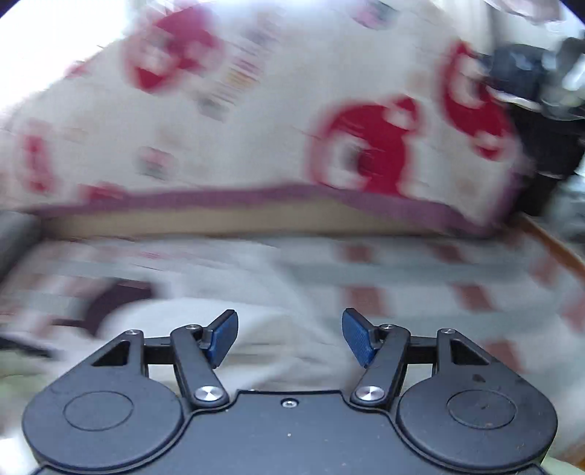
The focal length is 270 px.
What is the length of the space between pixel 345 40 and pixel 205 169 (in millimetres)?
361

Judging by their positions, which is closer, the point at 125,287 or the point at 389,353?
the point at 389,353

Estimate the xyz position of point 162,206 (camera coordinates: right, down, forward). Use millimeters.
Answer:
(-293, -105, 562)

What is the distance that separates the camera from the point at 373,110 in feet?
1.289

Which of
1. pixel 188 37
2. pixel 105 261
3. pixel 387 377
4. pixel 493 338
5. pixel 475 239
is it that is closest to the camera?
pixel 387 377

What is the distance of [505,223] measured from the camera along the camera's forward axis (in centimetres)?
46.4

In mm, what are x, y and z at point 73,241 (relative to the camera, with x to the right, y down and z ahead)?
(-663, -34, 631)

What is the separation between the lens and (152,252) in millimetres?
526

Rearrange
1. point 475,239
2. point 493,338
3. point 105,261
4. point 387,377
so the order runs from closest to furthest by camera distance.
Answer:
point 387,377
point 493,338
point 475,239
point 105,261

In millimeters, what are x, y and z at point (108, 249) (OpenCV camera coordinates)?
(-456, -8, 566)

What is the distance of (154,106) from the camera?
0.424 meters

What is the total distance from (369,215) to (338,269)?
0.171 meters

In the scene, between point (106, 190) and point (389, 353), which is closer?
point (389, 353)

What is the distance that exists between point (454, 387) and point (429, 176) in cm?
45.1

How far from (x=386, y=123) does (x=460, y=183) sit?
0.599ft

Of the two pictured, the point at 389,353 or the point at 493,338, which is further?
the point at 493,338

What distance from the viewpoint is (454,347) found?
0.249 feet

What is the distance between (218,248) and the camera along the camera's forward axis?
509 millimetres

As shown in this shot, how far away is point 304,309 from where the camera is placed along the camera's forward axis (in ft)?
1.222

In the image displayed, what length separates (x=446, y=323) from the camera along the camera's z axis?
318 mm

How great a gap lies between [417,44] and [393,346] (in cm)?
47.5

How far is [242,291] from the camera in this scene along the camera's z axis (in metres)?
0.411

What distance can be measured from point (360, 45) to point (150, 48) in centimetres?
38.2
